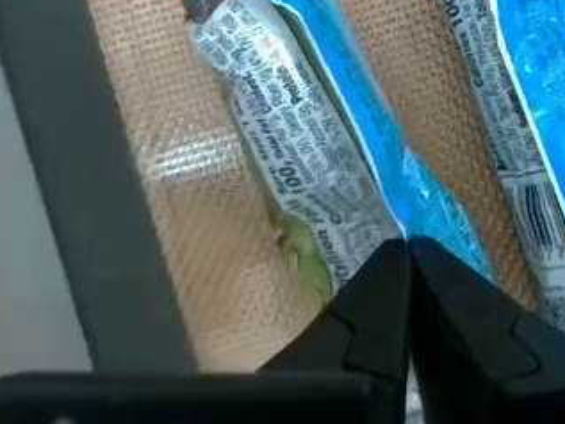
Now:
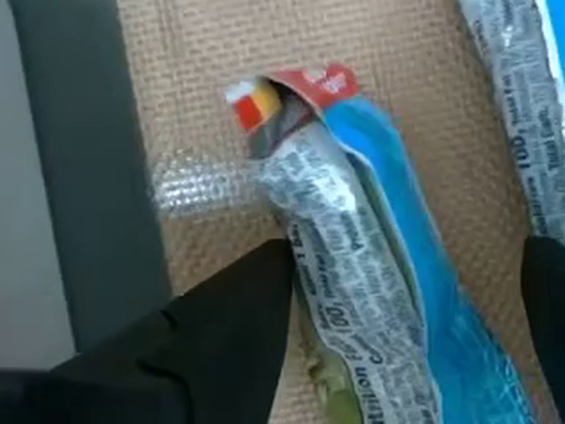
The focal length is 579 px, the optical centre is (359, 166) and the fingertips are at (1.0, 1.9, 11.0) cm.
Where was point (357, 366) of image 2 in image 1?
[319, 229]
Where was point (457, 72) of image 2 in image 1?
out of view
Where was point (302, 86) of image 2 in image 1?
out of view
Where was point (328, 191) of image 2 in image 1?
[264, 47]
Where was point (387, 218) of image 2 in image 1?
[323, 69]
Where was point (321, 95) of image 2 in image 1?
out of view
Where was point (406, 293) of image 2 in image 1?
[351, 144]
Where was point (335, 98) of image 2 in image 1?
out of view
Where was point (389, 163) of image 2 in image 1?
[322, 18]
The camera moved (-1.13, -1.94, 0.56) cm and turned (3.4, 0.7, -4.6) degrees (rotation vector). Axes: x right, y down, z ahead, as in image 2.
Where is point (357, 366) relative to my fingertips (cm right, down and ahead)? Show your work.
Match in image 1: (319, 229)
Lens distortion: small
With the camera's turn undone = (319, 229) rotated by (-3.4, -0.7, 4.6) degrees = (305, 260)
Shift in y = 260 − 366 = -106 px
Pixels from centre = 260 − 166 = 94 px
Depth = (focal length × move down − pixels from centre × move ahead) ÷ shift = (579 × (-1.94) − 94 × 0.56) ÷ (-106) = (-1123.26 − 52.64) ÷ (-106) = -1175.9 ÷ (-106) = 11.1 cm
Right of the camera = (x − centre x) × depth ÷ focal length = (357 − 359) × 11.1 ÷ 579 = 0.0 cm
Down from the camera = (y − centre y) × depth ÷ focal length = (366 − 166) × 11.1 ÷ 579 = 3.8 cm
From the fingertips = (right, down, depth) − fingertips = (0.0, 3.8, 11.1) − (1.0, 1.9, 11.0) = (-1.0, 1.9, 0.1) cm
Between the fingers? no
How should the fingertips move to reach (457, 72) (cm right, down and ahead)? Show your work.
Match in image 1: out of view, so can't triangulate
Depth by eye ≈ 12.1 cm
Right of the camera = (x − centre x) × depth ÷ focal length = (457 − 359) × 12.1 ÷ 579 = 2.0 cm
Down from the camera = (y − centre y) × depth ÷ focal length = (72 − 166) × 12.1 ÷ 579 = -2.0 cm
From the fingertips = (right, down, depth) − fingertips = (2.0, -2.0, 12.1) − (1.0, 1.9, 11.0) = (1.0, -3.9, 1.1) cm
Between the fingers? no
